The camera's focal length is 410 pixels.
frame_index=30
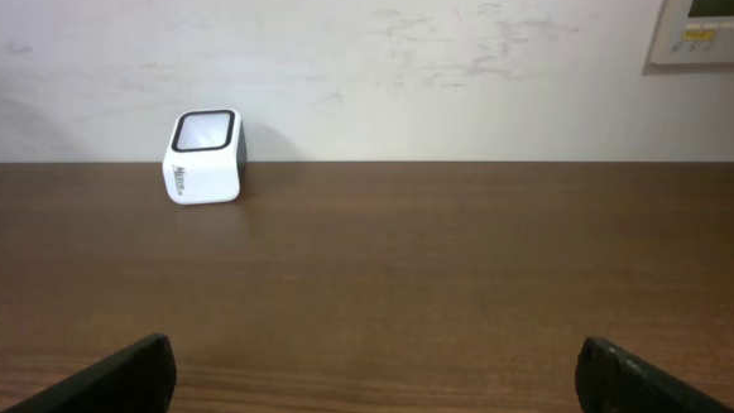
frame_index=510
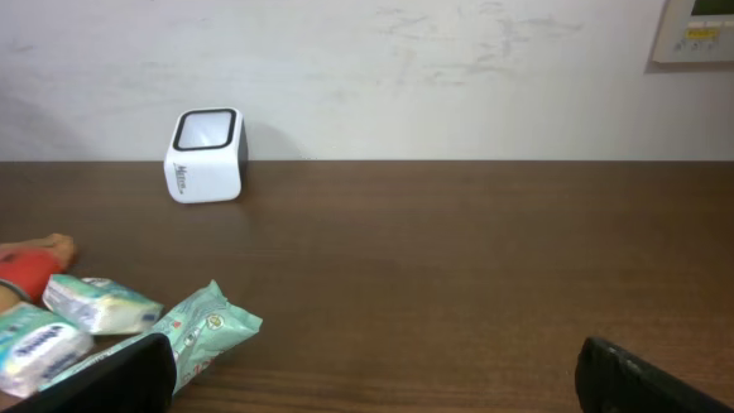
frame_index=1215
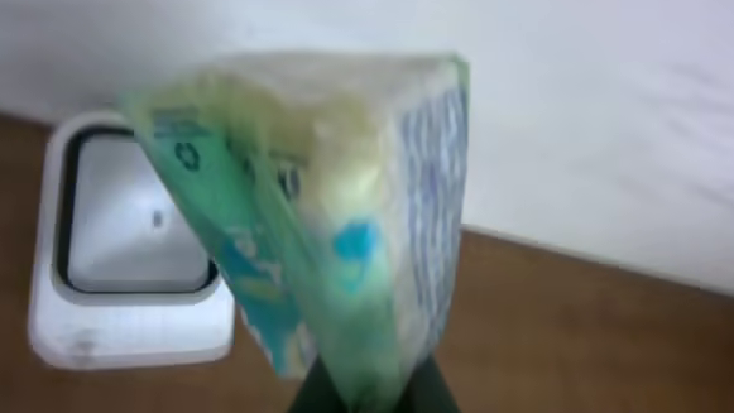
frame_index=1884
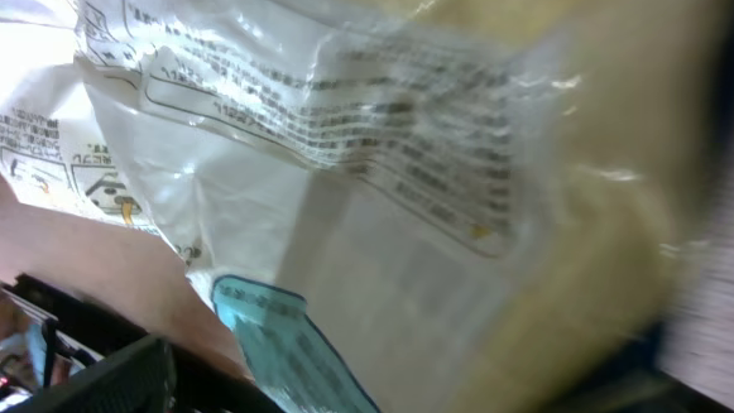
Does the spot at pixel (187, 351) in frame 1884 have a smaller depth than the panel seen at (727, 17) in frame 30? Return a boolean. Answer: true
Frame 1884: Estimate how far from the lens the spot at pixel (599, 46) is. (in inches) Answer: 2.8
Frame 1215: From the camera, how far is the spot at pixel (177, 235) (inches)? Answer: 8.4
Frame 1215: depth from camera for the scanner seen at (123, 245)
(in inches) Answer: 8.1
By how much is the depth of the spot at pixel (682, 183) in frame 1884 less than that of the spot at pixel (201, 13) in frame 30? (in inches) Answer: 18.5
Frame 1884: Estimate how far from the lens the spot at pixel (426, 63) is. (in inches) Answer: 3.2
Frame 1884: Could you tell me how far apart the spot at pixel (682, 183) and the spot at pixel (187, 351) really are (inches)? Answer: 13.0
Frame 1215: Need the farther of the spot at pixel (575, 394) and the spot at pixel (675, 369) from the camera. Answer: spot at pixel (675, 369)
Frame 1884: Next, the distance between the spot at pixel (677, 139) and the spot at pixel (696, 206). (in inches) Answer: 0.6
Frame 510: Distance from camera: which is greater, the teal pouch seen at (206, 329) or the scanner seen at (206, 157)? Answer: scanner
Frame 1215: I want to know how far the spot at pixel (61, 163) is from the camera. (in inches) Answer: 7.8
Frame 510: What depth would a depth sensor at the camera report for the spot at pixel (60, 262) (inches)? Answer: 14.8
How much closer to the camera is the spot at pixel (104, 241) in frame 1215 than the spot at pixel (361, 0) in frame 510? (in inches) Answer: 12.8
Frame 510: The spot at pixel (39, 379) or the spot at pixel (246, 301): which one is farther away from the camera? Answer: spot at pixel (246, 301)
